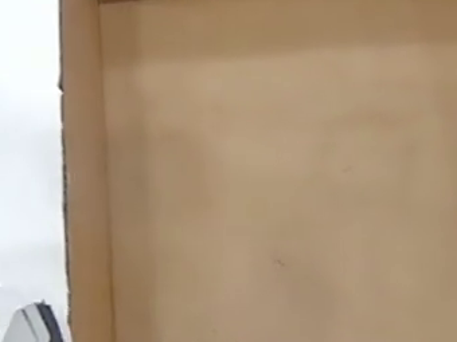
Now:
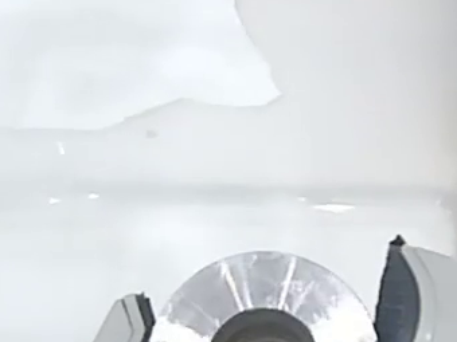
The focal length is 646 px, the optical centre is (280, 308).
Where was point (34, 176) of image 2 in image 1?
out of view
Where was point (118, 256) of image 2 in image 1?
out of view
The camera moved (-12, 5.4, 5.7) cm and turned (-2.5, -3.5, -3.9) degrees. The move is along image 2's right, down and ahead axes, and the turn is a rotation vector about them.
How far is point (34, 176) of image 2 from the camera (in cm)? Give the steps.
Match in image 1: out of view, so can't triangulate
Depth by eye ≈ 20.0 cm
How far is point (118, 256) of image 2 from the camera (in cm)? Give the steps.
Match in image 1: out of view, so can't triangulate
Depth by eye ≈ 20.1 cm
